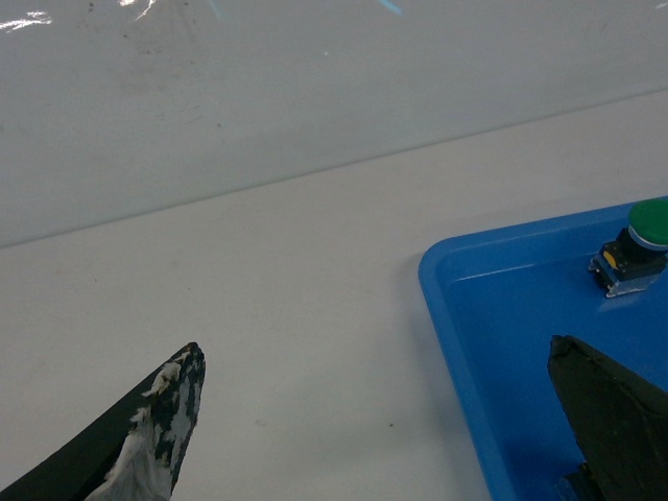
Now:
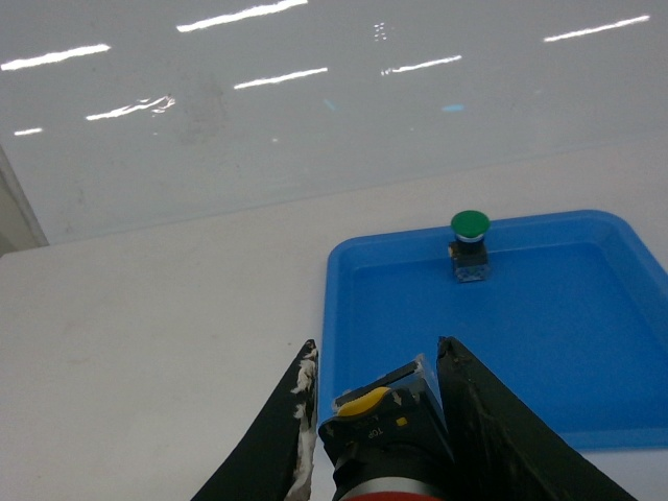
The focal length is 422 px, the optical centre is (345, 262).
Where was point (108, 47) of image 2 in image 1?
out of view
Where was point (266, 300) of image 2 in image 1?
[325, 345]
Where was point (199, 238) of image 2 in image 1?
[176, 241]
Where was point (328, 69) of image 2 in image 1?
out of view
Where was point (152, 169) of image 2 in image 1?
[76, 135]
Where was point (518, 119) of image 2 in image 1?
[604, 47]
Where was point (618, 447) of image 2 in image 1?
out of view
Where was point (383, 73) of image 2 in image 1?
out of view
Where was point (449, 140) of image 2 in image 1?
[516, 78]
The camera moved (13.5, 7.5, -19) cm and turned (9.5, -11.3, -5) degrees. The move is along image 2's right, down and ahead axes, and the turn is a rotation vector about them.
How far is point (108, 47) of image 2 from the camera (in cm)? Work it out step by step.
Match in image 1: out of view, so can't triangulate
Depth ≈ 58.2 cm
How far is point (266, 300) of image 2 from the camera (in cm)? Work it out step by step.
Match in image 1: (325, 345)
Lens distortion: small
Corrected for the turn = (325, 345) rotated by (-9.5, 11.3, 5) degrees = (399, 424)
Disparity in x = 399 - 266 = 133 px
Pixels from centre = 399 - 345 = 54 px
Depth = (focal length × move right - pixels from centre × move ahead) / disparity = (422 × 13.5 - 54 × (-19)) / 133 = (5697 - (-1026)) / 133 = 6723 / 133 = 50.5 cm
